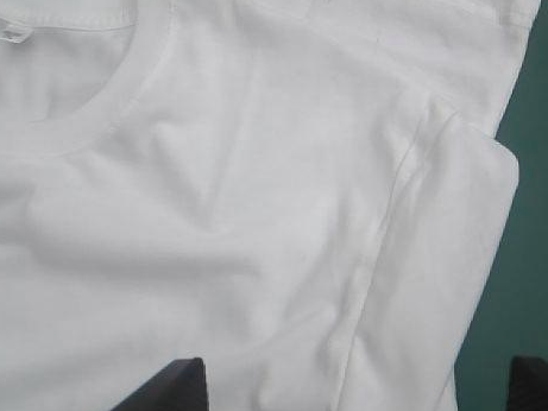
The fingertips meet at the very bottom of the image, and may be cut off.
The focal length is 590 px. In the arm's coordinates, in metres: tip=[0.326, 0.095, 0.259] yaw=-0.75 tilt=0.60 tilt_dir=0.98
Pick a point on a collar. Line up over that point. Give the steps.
Collar: pixel (112, 106)
Spot straight below the gripper: (383, 392)
Offset right in the picture ≈ -0.151 m
Offset up in the picture ≈ 0.152 m
Picture right, in the arm's axes = (cos(yaw), sin(yaw)) = (cos(-0.75), sin(-0.75)) = (0.732, -0.682)
Picture up, in the arm's axes = (-sin(yaw), cos(yaw)) = (0.682, 0.732)
Move = offset right * picture right + offset up * picture up = -0.151 * (0.732, -0.682) + 0.152 * (0.682, 0.732) = (-0.007, 0.214) m
Goal = tip + move = (0.326, 0.095) + (-0.007, 0.214) = (0.319, 0.309) m
Length of the move = sqrt((-0.007)^2 + 0.214^2) = 0.214 m
Already lined up (within 0.02 m)? 0.214 >= 0.02, so no
